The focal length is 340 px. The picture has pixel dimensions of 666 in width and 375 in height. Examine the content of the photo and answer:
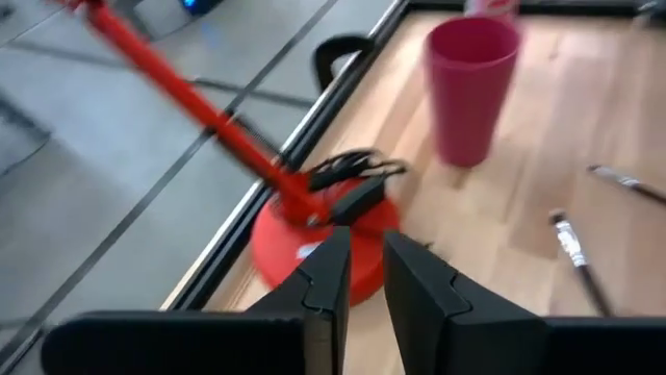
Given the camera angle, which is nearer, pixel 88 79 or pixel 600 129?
pixel 600 129

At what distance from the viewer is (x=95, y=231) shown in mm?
1659

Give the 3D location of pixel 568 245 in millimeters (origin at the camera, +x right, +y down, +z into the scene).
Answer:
(199, 47, 284)

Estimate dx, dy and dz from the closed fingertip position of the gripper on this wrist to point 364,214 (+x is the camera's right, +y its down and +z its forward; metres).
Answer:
(0.017, 0.003, 0.205)

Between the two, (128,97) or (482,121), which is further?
(128,97)

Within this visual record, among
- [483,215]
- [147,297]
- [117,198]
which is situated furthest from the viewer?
[117,198]

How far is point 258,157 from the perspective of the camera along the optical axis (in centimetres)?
26.2

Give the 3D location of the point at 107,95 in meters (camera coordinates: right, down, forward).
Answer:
(-1.689, -0.705, 2.479)

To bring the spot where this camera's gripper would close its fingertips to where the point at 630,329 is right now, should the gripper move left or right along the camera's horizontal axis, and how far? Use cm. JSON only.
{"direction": "right", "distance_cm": 2.0}

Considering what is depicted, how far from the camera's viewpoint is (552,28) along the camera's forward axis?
1.504ft

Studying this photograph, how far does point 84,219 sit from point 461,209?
1.999 m

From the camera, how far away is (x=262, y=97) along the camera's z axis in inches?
79.07

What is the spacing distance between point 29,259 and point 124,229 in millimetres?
503

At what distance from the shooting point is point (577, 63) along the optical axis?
1.346ft

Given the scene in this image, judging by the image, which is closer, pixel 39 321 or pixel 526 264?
pixel 526 264

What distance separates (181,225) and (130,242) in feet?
0.848

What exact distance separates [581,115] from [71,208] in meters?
2.231

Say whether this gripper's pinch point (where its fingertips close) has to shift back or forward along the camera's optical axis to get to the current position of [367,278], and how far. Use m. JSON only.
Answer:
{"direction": "forward", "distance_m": 0.175}

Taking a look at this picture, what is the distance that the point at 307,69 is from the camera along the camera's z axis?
208.3 cm

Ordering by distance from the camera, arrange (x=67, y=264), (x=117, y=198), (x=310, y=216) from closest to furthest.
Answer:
1. (x=310, y=216)
2. (x=67, y=264)
3. (x=117, y=198)

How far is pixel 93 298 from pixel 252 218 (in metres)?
1.480

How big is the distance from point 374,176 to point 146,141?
2095mm

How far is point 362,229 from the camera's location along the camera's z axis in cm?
30.3

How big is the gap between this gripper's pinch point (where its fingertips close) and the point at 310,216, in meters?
0.177

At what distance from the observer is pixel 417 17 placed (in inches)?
21.65

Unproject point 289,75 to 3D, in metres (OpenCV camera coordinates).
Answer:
(-0.281, -0.709, 2.082)

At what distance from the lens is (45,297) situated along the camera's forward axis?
4.855 ft
